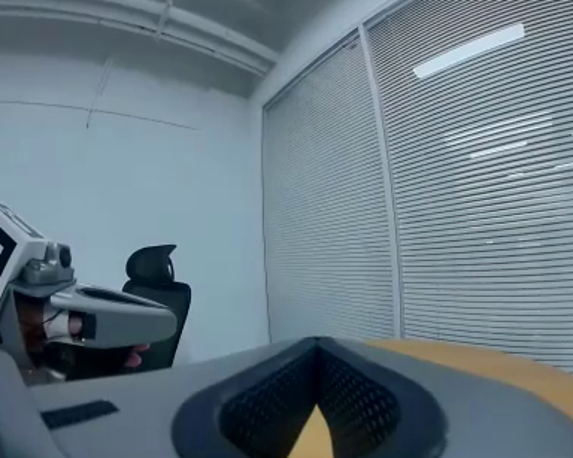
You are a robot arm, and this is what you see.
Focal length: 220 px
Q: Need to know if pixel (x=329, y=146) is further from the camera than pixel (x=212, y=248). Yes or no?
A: No
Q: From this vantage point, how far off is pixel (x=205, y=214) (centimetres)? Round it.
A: 173
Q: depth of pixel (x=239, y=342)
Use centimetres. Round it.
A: 162
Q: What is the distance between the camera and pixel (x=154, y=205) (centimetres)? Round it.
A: 158
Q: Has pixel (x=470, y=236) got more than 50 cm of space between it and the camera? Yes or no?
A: Yes
